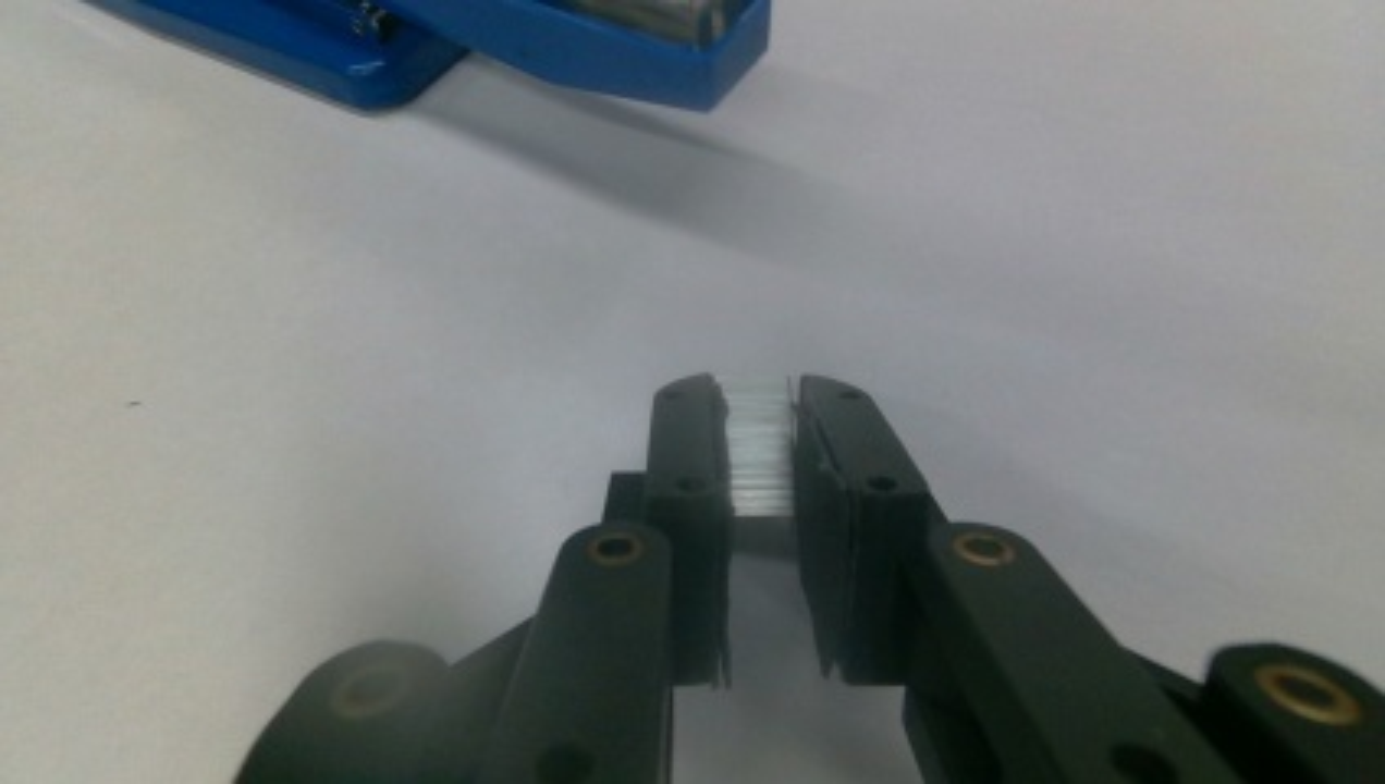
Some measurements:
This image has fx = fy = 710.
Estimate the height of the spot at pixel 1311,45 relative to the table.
Its height is 0 millimetres.
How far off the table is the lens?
It's 109 millimetres up.
